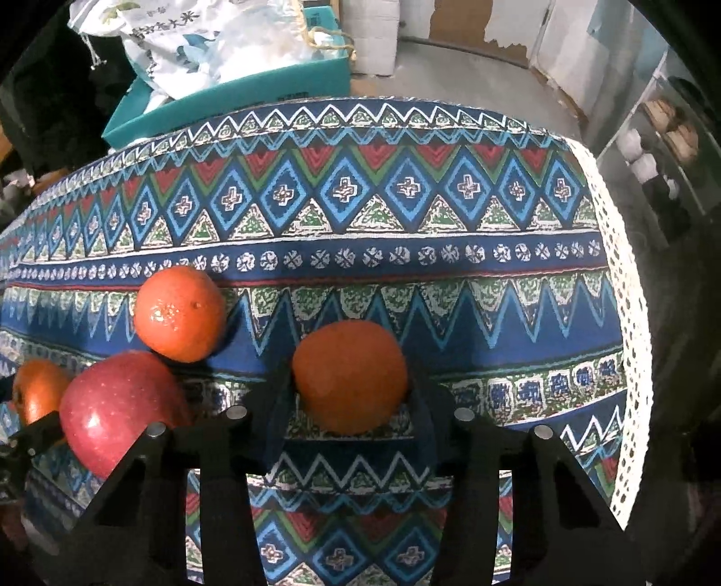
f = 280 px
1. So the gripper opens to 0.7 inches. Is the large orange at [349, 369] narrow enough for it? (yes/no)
No.
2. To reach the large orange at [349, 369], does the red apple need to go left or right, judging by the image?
right
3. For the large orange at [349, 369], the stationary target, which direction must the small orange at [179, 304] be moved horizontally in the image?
right
